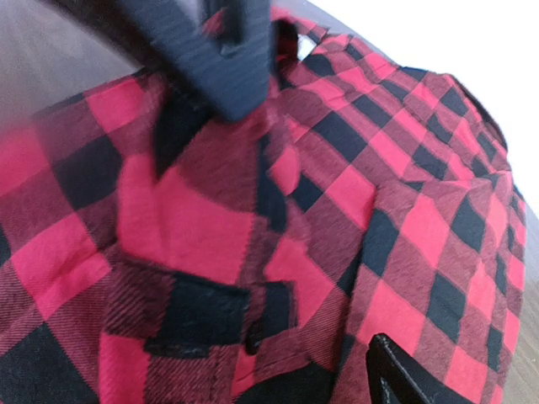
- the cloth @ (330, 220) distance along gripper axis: 8.6 centimetres.
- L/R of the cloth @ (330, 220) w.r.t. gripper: Right.
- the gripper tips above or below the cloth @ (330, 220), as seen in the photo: Below.
